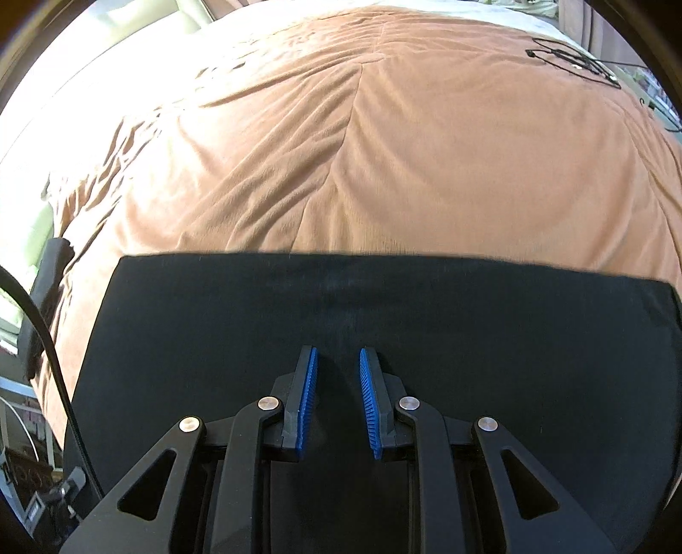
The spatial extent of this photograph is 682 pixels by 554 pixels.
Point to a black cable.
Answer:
(47,341)

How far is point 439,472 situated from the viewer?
0.165 feet

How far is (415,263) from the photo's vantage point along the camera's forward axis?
0.14 meters

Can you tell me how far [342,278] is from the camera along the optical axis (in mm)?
148

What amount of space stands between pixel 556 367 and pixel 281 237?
0.611ft

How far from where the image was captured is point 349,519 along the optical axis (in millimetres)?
94

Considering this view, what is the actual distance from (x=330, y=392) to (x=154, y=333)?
0.14m

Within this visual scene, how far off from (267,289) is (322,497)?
117mm

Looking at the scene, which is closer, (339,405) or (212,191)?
(339,405)

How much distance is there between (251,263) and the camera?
16.6 centimetres

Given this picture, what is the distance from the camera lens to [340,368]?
12.5 centimetres

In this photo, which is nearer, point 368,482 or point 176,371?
point 368,482

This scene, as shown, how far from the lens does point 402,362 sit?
0.396 ft

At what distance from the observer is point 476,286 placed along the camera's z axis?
0.13 metres

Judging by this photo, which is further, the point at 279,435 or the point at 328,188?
the point at 328,188

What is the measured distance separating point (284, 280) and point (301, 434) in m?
0.10

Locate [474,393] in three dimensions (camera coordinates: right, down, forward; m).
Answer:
(0.061, 0.048, 0.108)

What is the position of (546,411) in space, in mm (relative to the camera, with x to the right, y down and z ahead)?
(102, 60, 96)
